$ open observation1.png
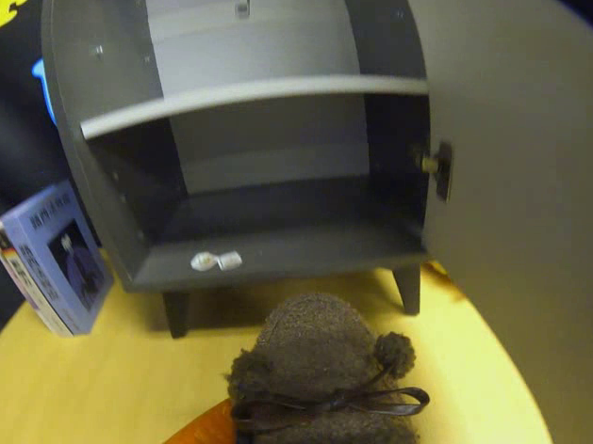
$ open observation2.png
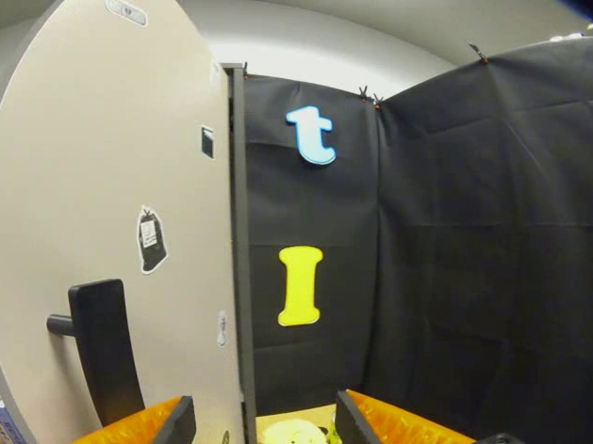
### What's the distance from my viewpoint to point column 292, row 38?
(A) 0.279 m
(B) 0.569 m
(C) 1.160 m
(C) 1.160 m

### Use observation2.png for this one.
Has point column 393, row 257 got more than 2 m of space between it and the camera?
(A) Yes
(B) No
(B) No

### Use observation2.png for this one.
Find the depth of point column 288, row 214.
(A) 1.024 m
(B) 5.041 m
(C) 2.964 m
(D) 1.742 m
(A) 1.024 m

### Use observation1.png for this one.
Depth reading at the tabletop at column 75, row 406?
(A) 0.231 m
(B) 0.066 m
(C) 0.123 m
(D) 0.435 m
(A) 0.231 m

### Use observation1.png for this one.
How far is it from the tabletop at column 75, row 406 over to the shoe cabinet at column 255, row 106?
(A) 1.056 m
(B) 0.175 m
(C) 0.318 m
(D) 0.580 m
(D) 0.580 m

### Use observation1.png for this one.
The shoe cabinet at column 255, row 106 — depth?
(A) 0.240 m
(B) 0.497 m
(B) 0.497 m

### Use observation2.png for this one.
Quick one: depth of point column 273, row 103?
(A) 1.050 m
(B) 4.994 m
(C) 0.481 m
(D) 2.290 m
(A) 1.050 m

